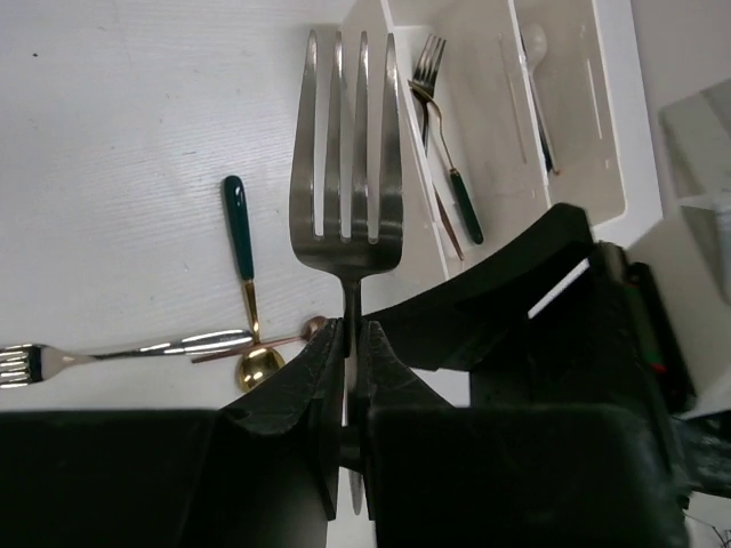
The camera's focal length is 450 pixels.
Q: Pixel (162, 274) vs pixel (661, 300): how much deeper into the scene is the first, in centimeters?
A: Around 20.0 centimetres deeper.
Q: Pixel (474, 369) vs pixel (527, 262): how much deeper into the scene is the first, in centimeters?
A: Around 5.6 centimetres deeper.
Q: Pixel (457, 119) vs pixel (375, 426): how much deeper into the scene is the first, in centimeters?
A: Around 43.8 centimetres deeper.
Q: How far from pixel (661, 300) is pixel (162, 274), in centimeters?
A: Just about 31.5 centimetres.
